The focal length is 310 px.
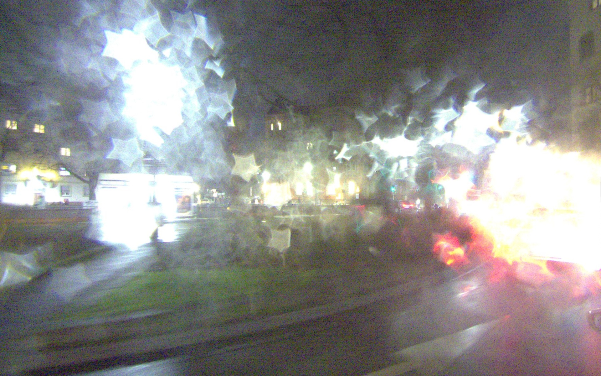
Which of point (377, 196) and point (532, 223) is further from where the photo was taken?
point (377, 196)

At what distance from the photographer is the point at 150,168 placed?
1160 cm

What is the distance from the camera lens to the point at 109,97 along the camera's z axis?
6.45m

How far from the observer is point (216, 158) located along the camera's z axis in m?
44.9

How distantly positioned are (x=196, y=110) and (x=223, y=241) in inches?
125

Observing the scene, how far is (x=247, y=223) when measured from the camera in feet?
29.4

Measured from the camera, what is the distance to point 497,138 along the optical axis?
3072 inches

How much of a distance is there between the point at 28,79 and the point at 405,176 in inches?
2323

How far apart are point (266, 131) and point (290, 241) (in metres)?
53.4

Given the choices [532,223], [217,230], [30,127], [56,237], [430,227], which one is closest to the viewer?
[532,223]

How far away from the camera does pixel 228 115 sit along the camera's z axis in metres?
6.60

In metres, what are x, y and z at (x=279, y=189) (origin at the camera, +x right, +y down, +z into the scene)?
(-4.29, -0.11, 58.29)

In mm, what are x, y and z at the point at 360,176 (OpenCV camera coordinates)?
(10514, -2406, 55797)

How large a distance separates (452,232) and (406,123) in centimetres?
1013

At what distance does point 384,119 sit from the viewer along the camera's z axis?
10.2 metres

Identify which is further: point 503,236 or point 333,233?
point 333,233

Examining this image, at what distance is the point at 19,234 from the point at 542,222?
10320mm

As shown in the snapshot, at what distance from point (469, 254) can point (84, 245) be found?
9089 mm

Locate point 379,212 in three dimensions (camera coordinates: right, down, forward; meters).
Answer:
(2.67, 0.74, 10.68)

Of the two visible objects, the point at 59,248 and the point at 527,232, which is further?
the point at 59,248

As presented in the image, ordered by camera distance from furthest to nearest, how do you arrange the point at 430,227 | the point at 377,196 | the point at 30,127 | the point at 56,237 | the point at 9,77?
the point at 30,127, the point at 377,196, the point at 430,227, the point at 56,237, the point at 9,77

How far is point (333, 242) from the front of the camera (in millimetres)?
7406

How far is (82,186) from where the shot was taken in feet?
165
